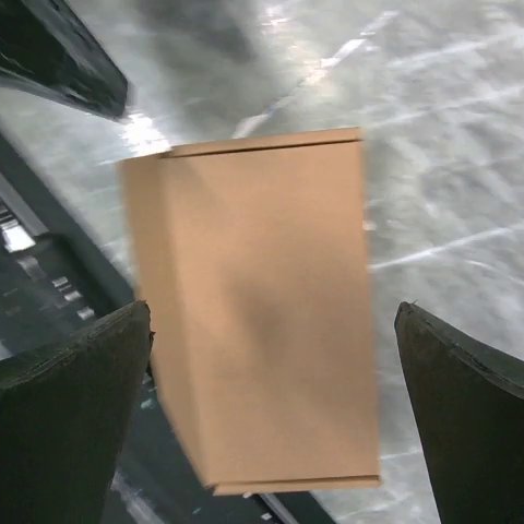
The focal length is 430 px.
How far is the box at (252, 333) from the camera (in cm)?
21.9
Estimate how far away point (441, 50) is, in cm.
23.2
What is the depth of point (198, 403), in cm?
21.8
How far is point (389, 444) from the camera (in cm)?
27.7
